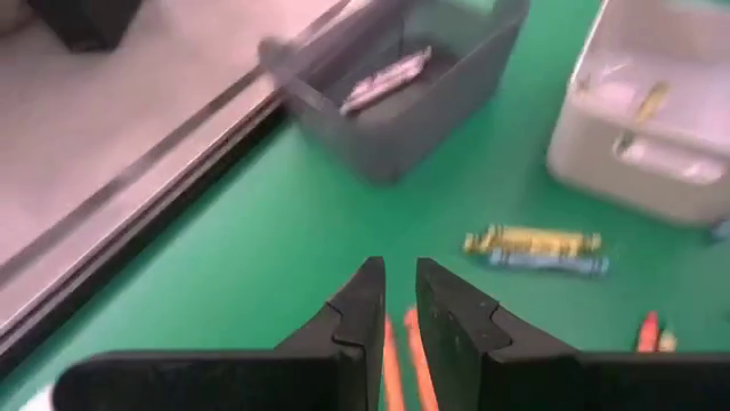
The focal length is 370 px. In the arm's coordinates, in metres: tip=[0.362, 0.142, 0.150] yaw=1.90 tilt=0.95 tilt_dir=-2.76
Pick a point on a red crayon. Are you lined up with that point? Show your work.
Red crayon: at (647, 341)
Where the gripper would land, going straight down: (402, 372)
Offset right in the picture: about 0.150 m
Offset up in the picture: about 0.013 m
Picture right, in the arm's axes = (cos(yaw), sin(yaw)) = (cos(1.90), sin(1.90)) = (-0.323, 0.946)
Picture up, in the arm's axes = (-sin(yaw), cos(yaw)) = (-0.946, -0.323)
Move = offset right * picture right + offset up * picture up = 0.150 * (-0.323, 0.946) + 0.013 * (-0.946, -0.323) = (-0.061, 0.138) m
Target = tip + move = (0.362, 0.142) + (-0.061, 0.138) = (0.301, 0.280) m
Length of the move = sqrt((-0.061)^2 + 0.138^2) = 0.151 m
Lined up (within 0.02 m)? 0.151 >= 0.02, so no
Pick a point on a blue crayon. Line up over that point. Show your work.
Blue crayon: at (586, 266)
Where the gripper would land, going straight down: (402, 372)
Offset right in the picture: about 0.129 m
Offset up in the picture: about 0.063 m
Picture right, in the arm's axes = (cos(yaw), sin(yaw)) = (cos(1.90), sin(1.90)) = (-0.323, 0.946)
Picture up, in the arm's axes = (-sin(yaw), cos(yaw)) = (-0.946, -0.323)
Move = offset right * picture right + offset up * picture up = 0.129 * (-0.323, 0.946) + 0.063 * (-0.946, -0.323) = (-0.101, 0.102) m
Target = tip + move = (0.362, 0.142) + (-0.101, 0.102) = (0.261, 0.244) m
Length of the move = sqrt((-0.101)^2 + 0.102^2) = 0.144 m
Lined up to begin with (within 0.02 m)? 0.144 >= 0.02, so no
